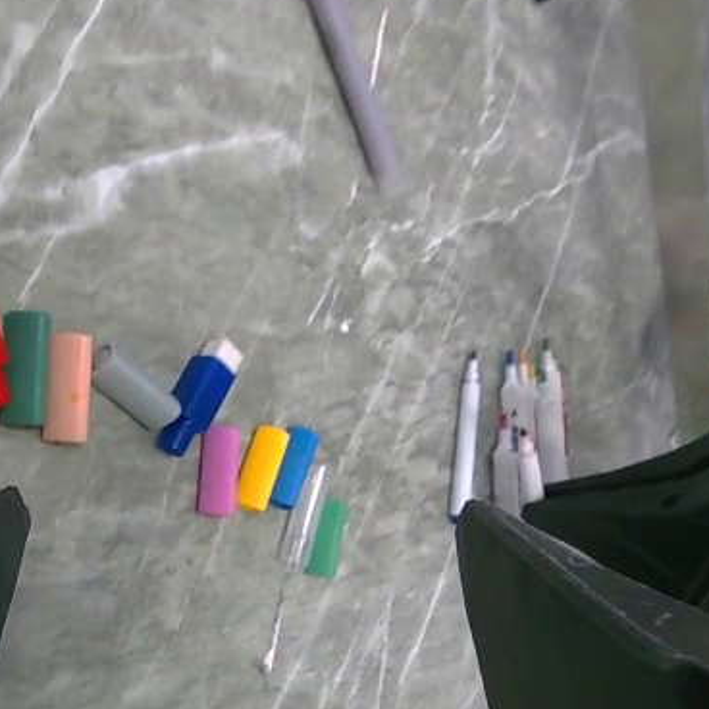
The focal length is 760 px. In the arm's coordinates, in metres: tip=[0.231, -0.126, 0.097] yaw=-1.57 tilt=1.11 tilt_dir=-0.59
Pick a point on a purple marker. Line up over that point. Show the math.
Purple marker: at (372, 118)
Spot straight below the gripper: (13, 476)
Gap right in the image ~ 0.147 m
Gap up in the image ~ 0.134 m
Image right, in the arm's axes = (cos(yaw), sin(yaw)) = (cos(-1.57), sin(-1.57)) = (0.001, -1.000)
Image up, in the arm's axes = (-sin(yaw), cos(yaw)) = (1.000, 0.001)
Move = gap right * image right + gap up * image up = 0.147 * (0.001, -1.000) + 0.134 * (1.000, 0.001) = (0.134, -0.147) m
Target = tip + move = (0.231, -0.126) + (0.134, -0.147) = (0.365, -0.273) m
Length of the move = sqrt(0.134**2 + (-0.147)**2) = 0.199 m
Lined up already (within 0.02 m)? 0.199 >= 0.02, so no
